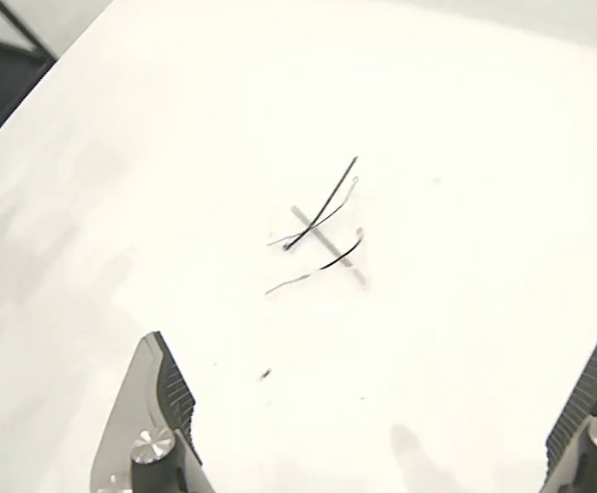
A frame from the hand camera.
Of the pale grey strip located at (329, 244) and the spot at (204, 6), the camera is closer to the pale grey strip located at (329, 244).
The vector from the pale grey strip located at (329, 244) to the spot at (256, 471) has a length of 187 millimetres.
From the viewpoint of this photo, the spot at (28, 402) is 373 millimetres away.
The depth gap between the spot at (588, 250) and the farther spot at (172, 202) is 153 millimetres.
